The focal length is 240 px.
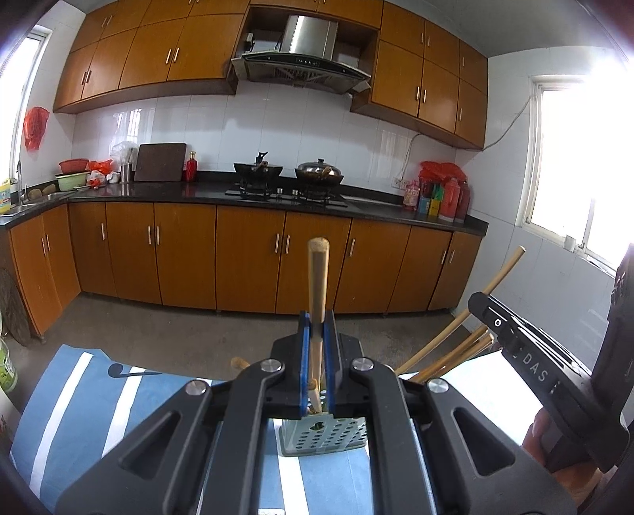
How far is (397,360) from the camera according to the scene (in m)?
1.341

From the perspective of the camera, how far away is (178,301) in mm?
1359

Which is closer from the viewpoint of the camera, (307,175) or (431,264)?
(307,175)

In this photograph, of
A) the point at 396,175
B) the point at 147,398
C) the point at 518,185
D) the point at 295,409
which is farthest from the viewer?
the point at 396,175

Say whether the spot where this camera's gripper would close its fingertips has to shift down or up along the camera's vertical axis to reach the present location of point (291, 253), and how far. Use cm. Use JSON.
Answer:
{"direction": "up", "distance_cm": 6.2}

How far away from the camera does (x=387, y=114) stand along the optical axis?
1501mm

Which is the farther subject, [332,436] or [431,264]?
[431,264]

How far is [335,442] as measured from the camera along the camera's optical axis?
25.9 cm

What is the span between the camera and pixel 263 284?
4.691 ft

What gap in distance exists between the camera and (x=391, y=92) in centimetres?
129.4

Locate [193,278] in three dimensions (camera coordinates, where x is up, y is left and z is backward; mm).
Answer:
(-120, 729, -1322)

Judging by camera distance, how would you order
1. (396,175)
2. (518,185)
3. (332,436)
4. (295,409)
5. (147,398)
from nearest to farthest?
1. (295,409)
2. (332,436)
3. (147,398)
4. (518,185)
5. (396,175)

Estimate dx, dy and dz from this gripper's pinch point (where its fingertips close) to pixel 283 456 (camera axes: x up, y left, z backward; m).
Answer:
(-0.243, 0.046, -0.126)

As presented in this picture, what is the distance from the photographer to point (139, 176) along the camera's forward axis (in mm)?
1408

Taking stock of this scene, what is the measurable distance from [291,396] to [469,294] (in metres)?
2.131

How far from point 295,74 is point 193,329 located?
173.8 centimetres

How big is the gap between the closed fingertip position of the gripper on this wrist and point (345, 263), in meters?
1.360

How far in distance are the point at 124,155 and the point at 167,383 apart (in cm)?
188.2

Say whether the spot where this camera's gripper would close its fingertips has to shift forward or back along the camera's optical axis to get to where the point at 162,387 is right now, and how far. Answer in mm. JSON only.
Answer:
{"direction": "forward", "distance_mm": 177}

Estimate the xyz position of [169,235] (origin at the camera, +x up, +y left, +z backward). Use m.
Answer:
(0.129, 0.825, -1.188)

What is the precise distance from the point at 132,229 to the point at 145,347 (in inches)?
26.61

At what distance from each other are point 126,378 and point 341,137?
189.9 cm

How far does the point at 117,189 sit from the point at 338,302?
1.707m

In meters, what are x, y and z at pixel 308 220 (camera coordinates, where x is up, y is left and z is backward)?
(0.207, 0.043, -1.329)

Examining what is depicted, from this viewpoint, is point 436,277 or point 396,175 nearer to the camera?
point 436,277

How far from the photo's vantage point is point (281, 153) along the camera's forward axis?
1.675 metres

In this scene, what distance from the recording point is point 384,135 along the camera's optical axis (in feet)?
5.769
